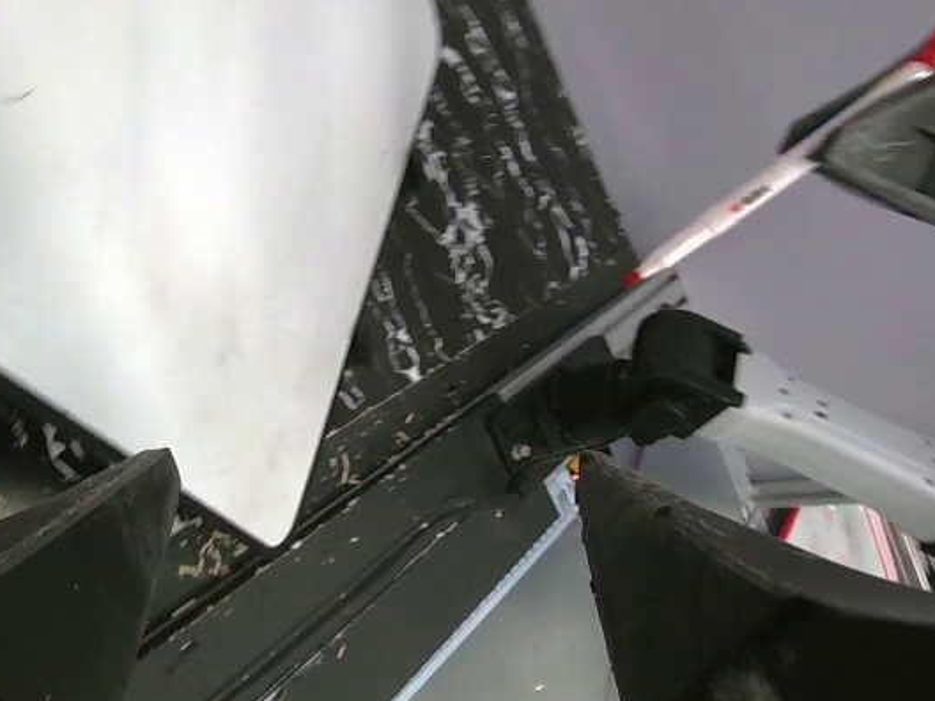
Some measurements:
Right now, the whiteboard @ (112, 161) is 14.9 cm from the gripper tips.
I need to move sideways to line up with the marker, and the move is 14.8 cm right.
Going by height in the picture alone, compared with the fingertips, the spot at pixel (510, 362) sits higher.
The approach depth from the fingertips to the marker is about 13.3 cm.
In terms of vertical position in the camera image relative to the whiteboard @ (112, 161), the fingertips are further down.
